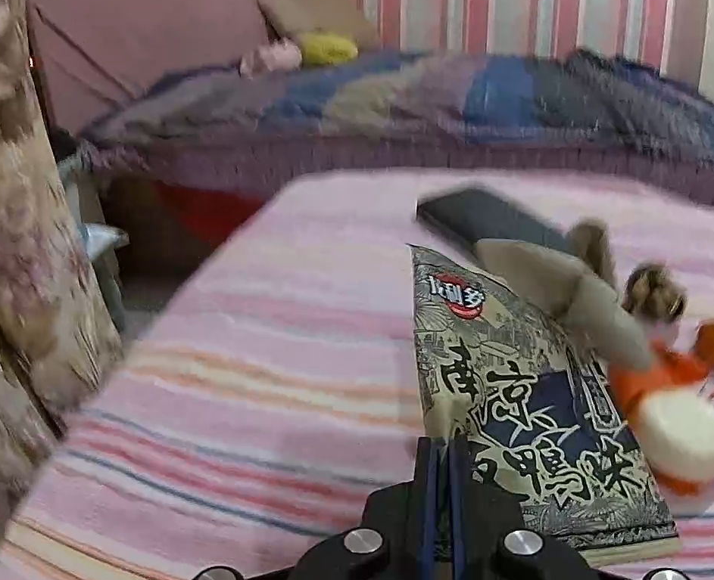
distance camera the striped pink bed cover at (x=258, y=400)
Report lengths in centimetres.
25.5 cm
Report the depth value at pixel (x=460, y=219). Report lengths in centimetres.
39.2 cm
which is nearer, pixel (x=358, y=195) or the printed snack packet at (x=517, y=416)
the printed snack packet at (x=517, y=416)
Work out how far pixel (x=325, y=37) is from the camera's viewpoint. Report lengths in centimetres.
185.2 cm
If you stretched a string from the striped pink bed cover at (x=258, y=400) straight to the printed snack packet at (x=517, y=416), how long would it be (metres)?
0.157 m
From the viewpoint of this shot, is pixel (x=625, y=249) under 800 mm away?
yes
